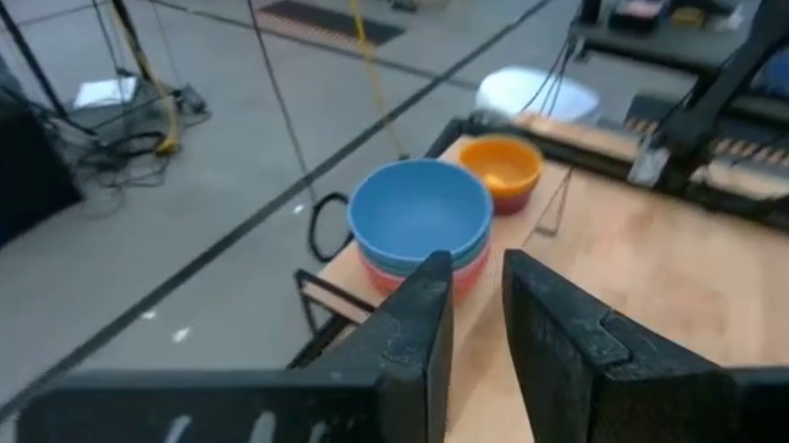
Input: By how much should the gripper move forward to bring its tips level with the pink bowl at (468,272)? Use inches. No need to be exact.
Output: 13
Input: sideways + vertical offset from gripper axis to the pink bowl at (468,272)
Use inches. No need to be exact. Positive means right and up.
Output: (1, -7)
